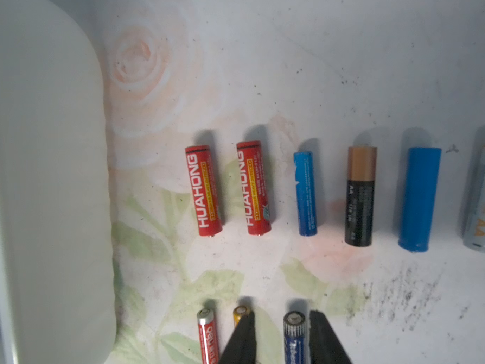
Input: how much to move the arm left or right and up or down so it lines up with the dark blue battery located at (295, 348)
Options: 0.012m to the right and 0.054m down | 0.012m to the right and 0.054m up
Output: 0.012m to the right and 0.054m down
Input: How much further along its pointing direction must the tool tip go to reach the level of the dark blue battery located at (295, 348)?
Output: 0.022m.
